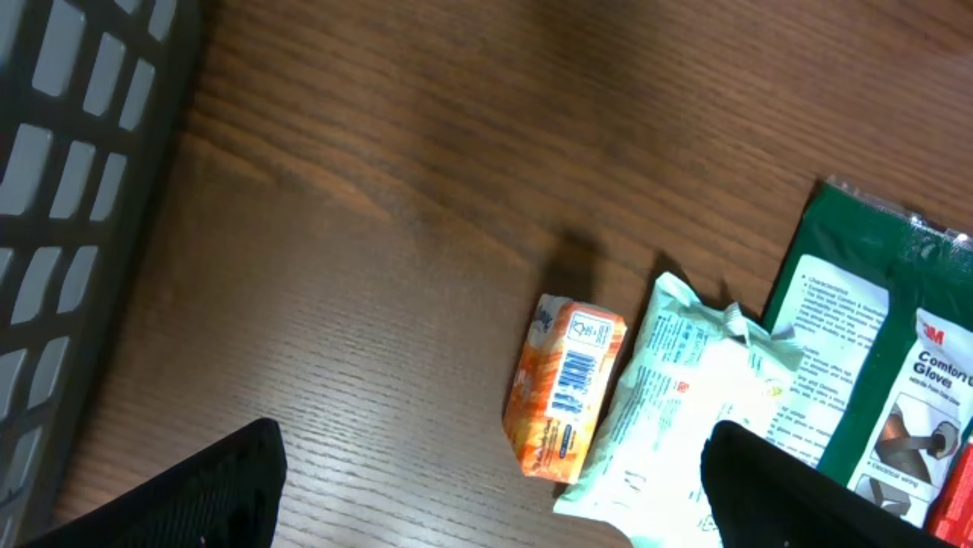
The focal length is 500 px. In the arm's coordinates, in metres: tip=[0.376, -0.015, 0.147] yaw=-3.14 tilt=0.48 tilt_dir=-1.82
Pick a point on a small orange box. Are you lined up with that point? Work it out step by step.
Small orange box: at (575, 334)
Where the gripper would land: (449, 341)
Error right in the picture ≈ 0.049 m
Error up in the picture ≈ 0.010 m
Picture right, in the arm's axes = (cos(yaw), sin(yaw)) = (cos(-3.14), sin(-3.14)) = (-1.000, -0.002)
Picture up, in the arm's axes = (-sin(yaw), cos(yaw)) = (0.002, -1.000)
Move = error right * picture right + error up * picture up = 0.049 * (-1.000, -0.002) + 0.010 * (0.002, -1.000) = (-0.049, -0.010) m
Goal = tip + move = (0.376, -0.015) + (-0.049, -0.010) = (0.327, -0.025) m
Distance to move = sqrt((-0.049)^2 + (-0.010)^2) = 0.050 m
Lined up (within 0.02 m)? 0.050 >= 0.02, so no
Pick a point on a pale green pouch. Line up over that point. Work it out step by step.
Pale green pouch: at (707, 375)
Where the gripper would land: (449, 341)
Error right in the picture ≈ 0.121 m
Error up in the picture ≈ -0.012 m
Picture right, in the arm's axes = (cos(yaw), sin(yaw)) = (cos(-3.14), sin(-3.14)) = (-1.000, -0.002)
Picture up, in the arm's axes = (-sin(yaw), cos(yaw)) = (0.002, -1.000)
Move = error right * picture right + error up * picture up = 0.121 * (-1.000, -0.002) + (-0.012) * (0.002, -1.000) = (-0.121, 0.012) m
Goal = tip + move = (0.376, -0.015) + (-0.121, 0.012) = (0.255, -0.003) m
Distance to move = sqrt((-0.121)^2 + 0.012^2) = 0.122 m
Lined up before moving (within 0.02 m)? 0.122 >= 0.02, so no
